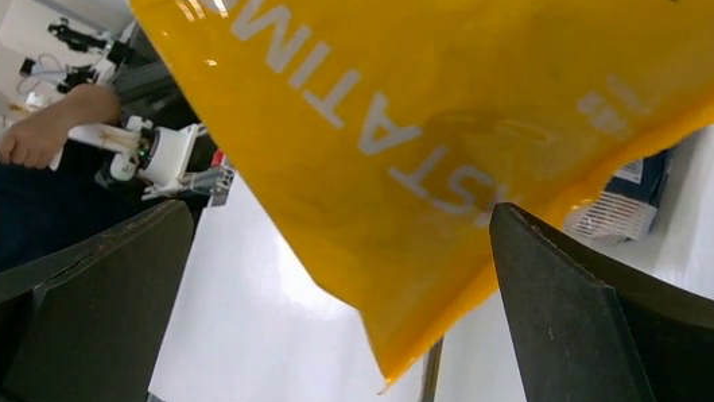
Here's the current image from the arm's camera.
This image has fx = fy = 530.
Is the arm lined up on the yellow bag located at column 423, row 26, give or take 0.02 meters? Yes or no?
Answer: no
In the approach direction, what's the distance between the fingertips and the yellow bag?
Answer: 0.040 meters ahead.
